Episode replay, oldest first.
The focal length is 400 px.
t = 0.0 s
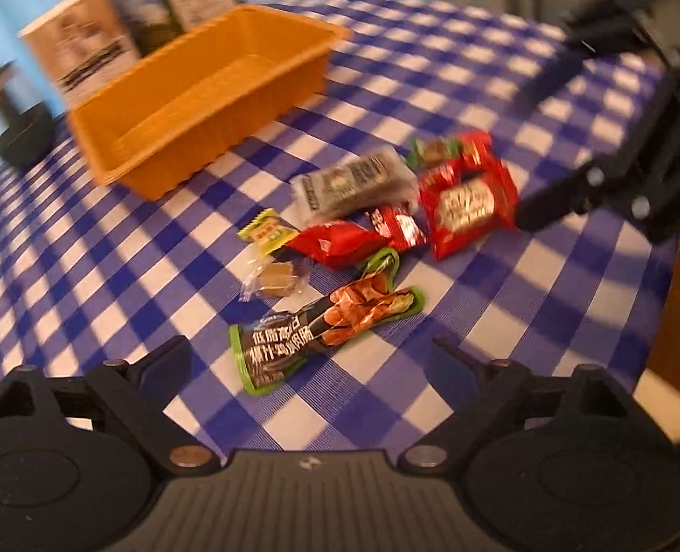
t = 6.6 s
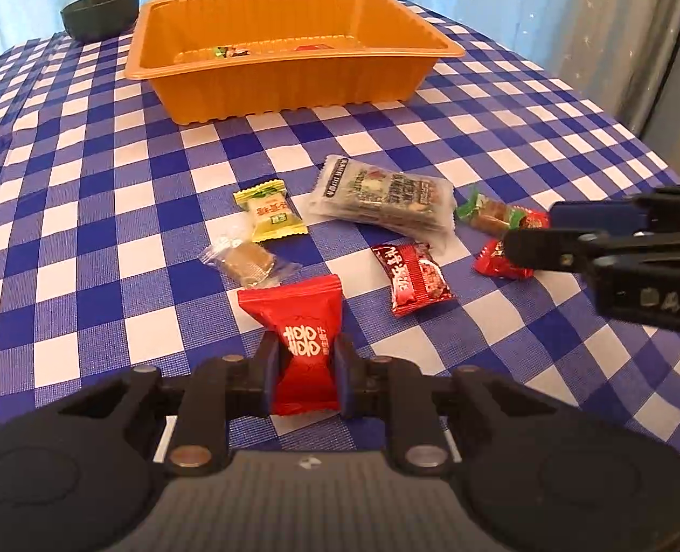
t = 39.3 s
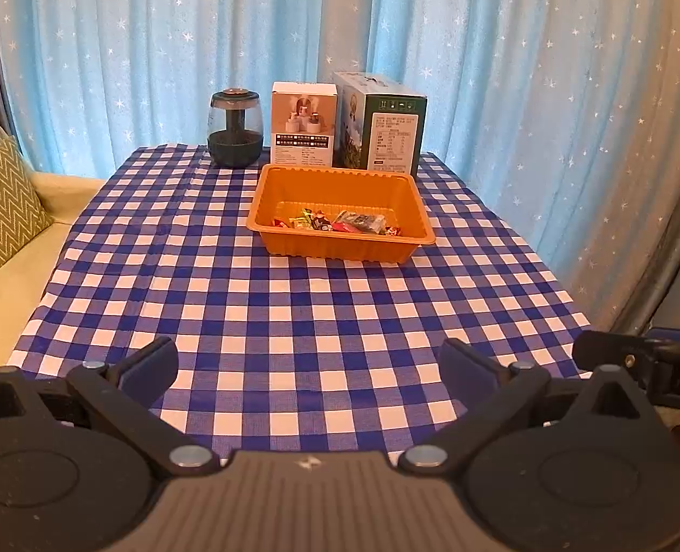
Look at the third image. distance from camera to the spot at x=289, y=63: 1030 millimetres.
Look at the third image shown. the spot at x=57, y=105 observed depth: 1080 millimetres.
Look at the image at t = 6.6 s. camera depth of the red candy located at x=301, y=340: 149 millimetres.
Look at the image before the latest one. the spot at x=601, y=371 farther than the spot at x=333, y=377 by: 50 millimetres.
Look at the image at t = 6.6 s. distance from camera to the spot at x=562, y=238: 154 millimetres.
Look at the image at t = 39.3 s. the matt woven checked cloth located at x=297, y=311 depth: 524 millimetres.
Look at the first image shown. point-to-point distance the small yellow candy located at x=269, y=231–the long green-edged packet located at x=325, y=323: 93 millimetres.
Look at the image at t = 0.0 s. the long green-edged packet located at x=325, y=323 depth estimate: 221 millimetres.
